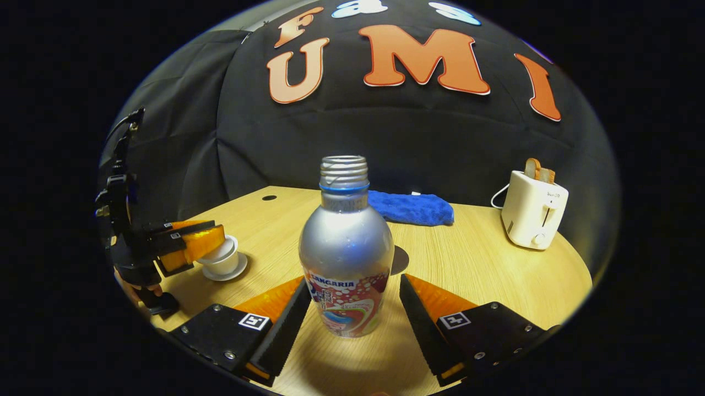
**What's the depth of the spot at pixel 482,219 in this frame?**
0.34m

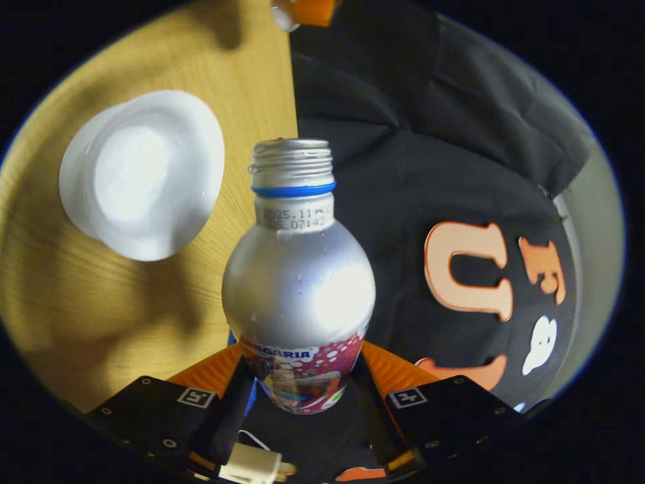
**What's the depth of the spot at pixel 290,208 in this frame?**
0.07m

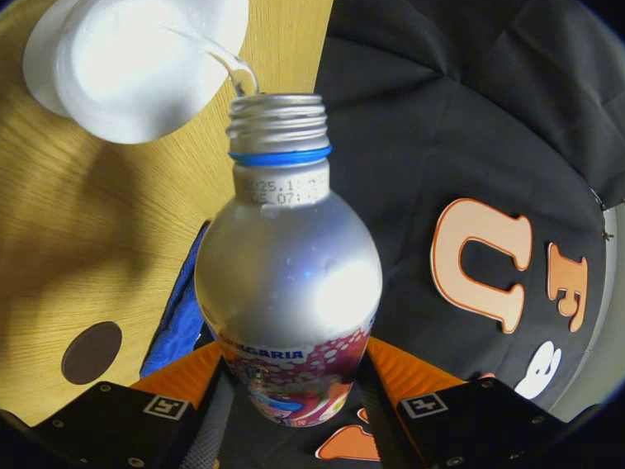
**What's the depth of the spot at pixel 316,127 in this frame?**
0.07m

